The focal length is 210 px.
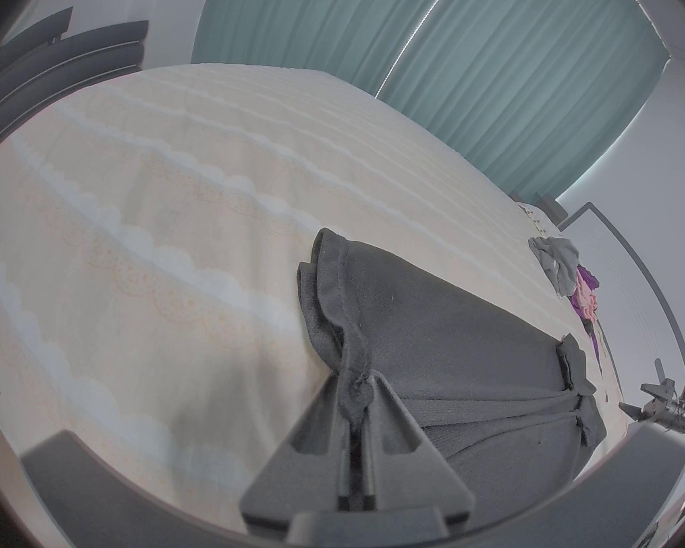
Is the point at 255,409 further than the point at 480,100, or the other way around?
the point at 480,100

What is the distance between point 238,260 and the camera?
0.11 metres

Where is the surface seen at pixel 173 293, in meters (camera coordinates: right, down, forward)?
(-0.083, 0.010, 0.087)

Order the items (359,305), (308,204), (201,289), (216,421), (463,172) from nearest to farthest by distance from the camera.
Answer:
(216,421) → (201,289) → (359,305) → (308,204) → (463,172)

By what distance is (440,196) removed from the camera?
32.2cm

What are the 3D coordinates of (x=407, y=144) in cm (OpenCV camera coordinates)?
(15.9, -32.3, 45.0)

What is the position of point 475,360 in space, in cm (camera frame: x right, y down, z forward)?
(10.3, 6.9, 13.9)

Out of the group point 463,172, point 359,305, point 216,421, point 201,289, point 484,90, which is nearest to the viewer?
point 216,421

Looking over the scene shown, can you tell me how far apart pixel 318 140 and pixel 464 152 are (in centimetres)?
155.9

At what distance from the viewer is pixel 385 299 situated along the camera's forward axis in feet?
0.43

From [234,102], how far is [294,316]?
305mm

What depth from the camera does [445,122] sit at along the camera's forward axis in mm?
1143

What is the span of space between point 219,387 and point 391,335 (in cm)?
9.3

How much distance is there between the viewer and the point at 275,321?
0.10 m

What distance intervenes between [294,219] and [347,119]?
1.138 feet

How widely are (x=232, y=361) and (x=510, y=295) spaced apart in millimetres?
332

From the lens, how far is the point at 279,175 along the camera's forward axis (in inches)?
6.57

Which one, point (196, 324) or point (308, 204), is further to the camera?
point (308, 204)

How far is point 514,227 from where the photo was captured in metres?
0.54

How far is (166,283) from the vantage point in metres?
0.09

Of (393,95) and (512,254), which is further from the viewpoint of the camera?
(393,95)

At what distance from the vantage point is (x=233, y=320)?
0.10 metres

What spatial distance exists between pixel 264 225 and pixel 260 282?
44 mm
